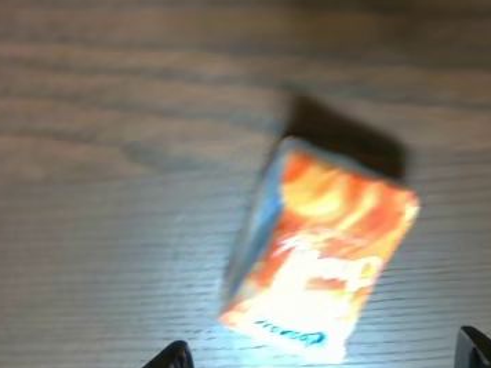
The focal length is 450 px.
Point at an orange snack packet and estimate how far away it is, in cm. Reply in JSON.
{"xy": [334, 214], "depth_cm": 15.3}
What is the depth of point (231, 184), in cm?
18.3
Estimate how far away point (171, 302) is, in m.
0.197
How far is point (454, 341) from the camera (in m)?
0.203
